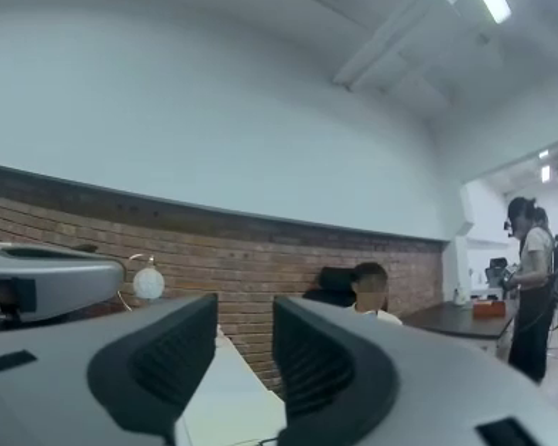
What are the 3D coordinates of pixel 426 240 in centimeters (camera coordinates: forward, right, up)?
(222.6, 164.2, -23.2)

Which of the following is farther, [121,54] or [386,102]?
[386,102]

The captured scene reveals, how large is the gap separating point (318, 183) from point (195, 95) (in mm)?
980

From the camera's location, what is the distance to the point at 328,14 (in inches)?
52.54

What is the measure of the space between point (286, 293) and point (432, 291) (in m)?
1.91

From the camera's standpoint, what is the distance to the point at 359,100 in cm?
188.5

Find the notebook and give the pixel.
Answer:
(227, 423)

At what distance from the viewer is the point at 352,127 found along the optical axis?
1732 mm

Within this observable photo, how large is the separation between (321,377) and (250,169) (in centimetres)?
118.7

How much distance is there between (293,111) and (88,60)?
144.4 cm

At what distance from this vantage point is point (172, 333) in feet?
0.25

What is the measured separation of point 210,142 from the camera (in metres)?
1.10

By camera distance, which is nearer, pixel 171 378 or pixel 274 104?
pixel 171 378

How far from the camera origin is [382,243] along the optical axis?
1.84 meters

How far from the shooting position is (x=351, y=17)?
1.36m

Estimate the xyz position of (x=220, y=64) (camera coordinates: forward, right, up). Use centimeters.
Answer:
(120.2, -37.8, 109.5)

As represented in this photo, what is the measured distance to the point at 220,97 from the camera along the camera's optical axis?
1167mm
